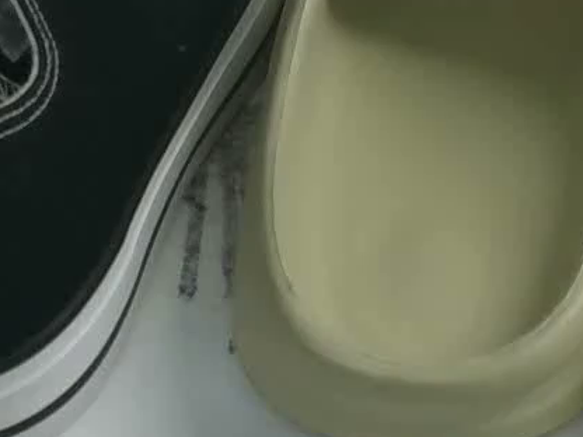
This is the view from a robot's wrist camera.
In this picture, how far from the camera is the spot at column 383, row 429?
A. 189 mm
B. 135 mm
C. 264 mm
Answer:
C
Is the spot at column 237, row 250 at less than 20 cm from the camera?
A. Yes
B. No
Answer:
B
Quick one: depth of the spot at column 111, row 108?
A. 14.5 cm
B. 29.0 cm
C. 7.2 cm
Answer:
B
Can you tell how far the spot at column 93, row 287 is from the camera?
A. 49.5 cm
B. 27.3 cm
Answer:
B
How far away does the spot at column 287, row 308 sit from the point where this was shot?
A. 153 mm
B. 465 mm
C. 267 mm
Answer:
C
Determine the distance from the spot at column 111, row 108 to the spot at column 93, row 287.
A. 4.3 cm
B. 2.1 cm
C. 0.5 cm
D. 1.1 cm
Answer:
A
